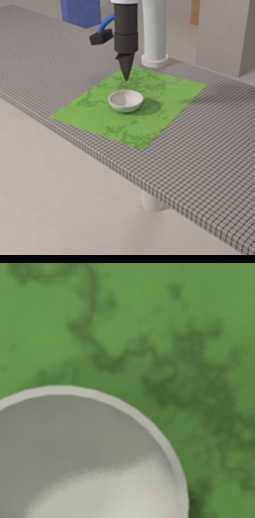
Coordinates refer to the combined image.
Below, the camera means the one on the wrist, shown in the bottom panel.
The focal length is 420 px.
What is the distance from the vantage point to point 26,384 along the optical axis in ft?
0.565

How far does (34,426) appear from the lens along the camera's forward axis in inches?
6.60

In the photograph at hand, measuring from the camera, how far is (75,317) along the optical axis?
0.561ft

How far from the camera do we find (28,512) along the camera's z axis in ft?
0.573

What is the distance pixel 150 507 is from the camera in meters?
0.170
